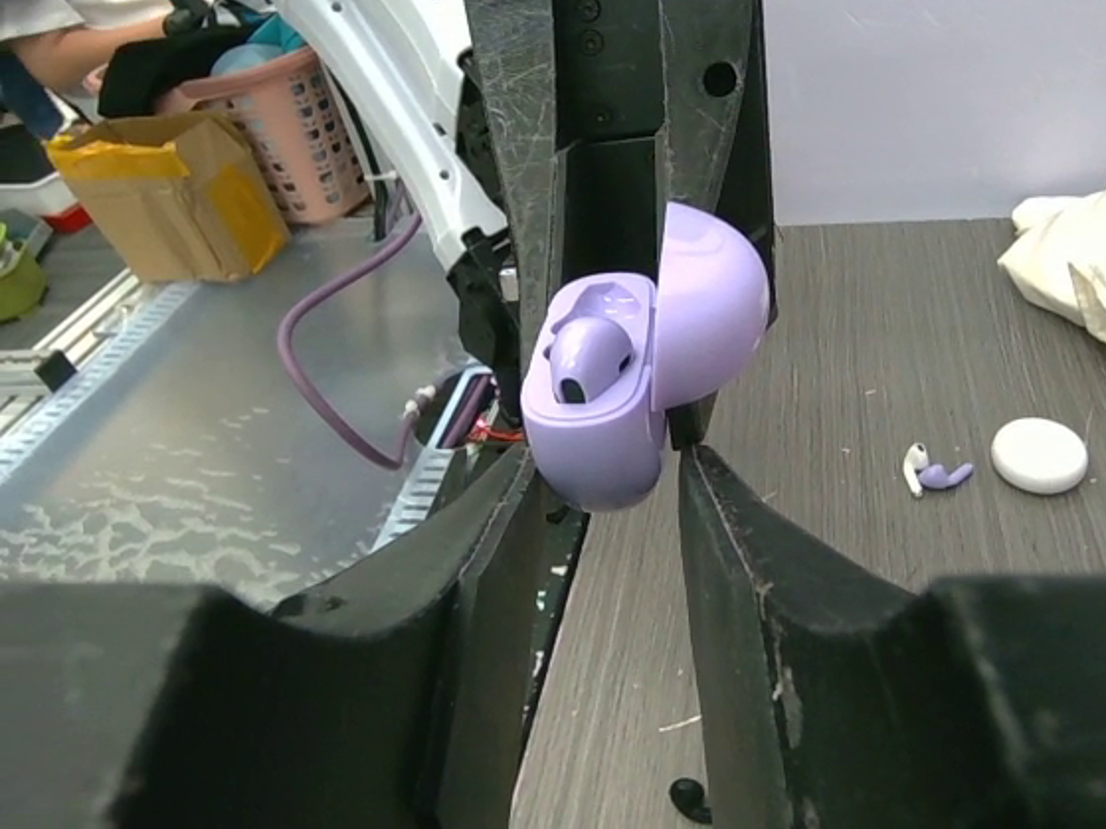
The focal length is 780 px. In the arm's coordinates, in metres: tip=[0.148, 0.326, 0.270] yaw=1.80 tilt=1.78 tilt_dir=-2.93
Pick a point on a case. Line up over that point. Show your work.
Case: pixel (653, 384)
Going straight down, the gripper lands at: (611, 456)
Offset right in the picture ≈ 0.010 m
Offset up in the picture ≈ -0.018 m (as if seen from straight overhead; perspective puts the point's pixel above the landing spot)
Picture right, in the arm's axes = (cos(yaw), sin(yaw)) = (cos(1.80), sin(1.80)) = (-0.227, 0.974)
Picture up, in the arm's axes = (-sin(yaw), cos(yaw)) = (-0.974, -0.227)
Move = offset right × picture right + offset up × picture up = 0.010 × (-0.227, 0.974) + (-0.018) × (-0.974, -0.227) = (0.015, 0.014) m
Goal = tip + move = (0.148, 0.326) + (0.015, 0.014) = (0.163, 0.340) m
Distance to move = √(0.015² + 0.014²) = 0.021 m
Lined up already (within 0.02 m)? 0.021 ≥ 0.02, so no
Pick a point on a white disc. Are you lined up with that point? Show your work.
White disc: pixel (1039, 456)
Going straight down, the gripper lands at: (611, 456)
Offset right in the picture ≈ 0.211 m
Offset up in the picture ≈ 0.203 m
Picture right, in the arm's axes = (cos(yaw), sin(yaw)) = (cos(1.80), sin(1.80)) = (-0.227, 0.974)
Picture up, in the arm's axes = (-sin(yaw), cos(yaw)) = (-0.974, -0.227)
Move = offset right × picture right + offset up × picture up = 0.211 × (-0.227, 0.974) + 0.203 × (-0.974, -0.227) = (-0.246, 0.159) m
Goal = tip + move = (0.148, 0.326) + (-0.246, 0.159) = (-0.098, 0.485) m
Distance to move = √((-0.246)² + 0.159²) = 0.293 m
Lined up (within 0.02 m)? 0.293 ≥ 0.02, so no
